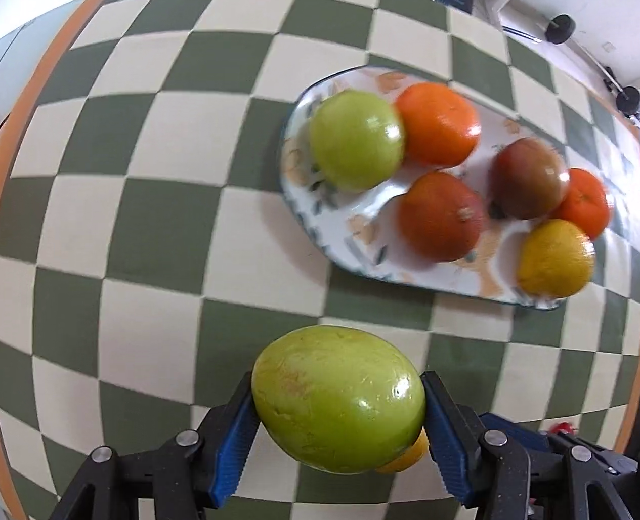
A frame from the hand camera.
pixel <404, 31> distance to camera:
8.4 inches
pixel <205, 287> or pixel <352, 46> in front:
Pixel <205, 287>
direct distance pixel <205, 287>–pixel <352, 46>:
8.2 inches
sensor-to-pixel <279, 278> distance:
7.1 inches
